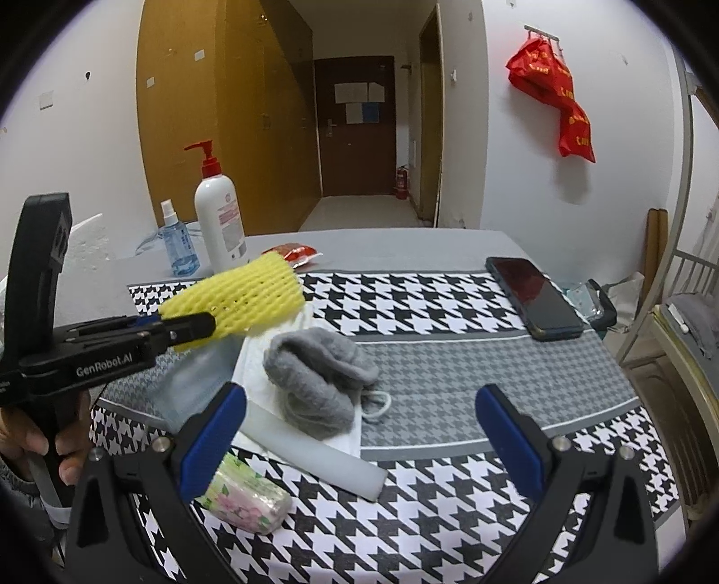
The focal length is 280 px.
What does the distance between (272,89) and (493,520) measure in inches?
97.41

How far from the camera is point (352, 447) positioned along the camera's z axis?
0.167 m

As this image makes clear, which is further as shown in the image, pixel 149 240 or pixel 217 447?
pixel 149 240

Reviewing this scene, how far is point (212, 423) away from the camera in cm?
7.8

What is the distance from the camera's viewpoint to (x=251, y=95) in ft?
4.249

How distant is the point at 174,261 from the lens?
14.80 inches

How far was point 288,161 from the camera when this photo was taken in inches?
86.66

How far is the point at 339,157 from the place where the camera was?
11.081 feet

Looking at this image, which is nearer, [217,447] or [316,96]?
[217,447]

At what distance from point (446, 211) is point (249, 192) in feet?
4.329

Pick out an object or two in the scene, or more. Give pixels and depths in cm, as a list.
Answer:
- grey knitted cloth (315, 382): 14.6 cm
- floral tissue pack (245, 494): 11.4 cm
- black phone (535, 301): 27.4 cm
- white foam sheet (315, 454): 15.5 cm
- houndstooth mat (450, 517): 12.3 cm

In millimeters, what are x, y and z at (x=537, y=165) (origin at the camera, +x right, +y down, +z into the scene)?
(842, -664, 986)

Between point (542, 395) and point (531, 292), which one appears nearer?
point (542, 395)

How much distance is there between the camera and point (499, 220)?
1.181 meters

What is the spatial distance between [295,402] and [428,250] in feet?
1.071

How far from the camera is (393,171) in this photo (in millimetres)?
3465

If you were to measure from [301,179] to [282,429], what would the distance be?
9.525 feet

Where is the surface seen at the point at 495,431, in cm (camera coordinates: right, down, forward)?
(5.0, 4.7, 8.6)
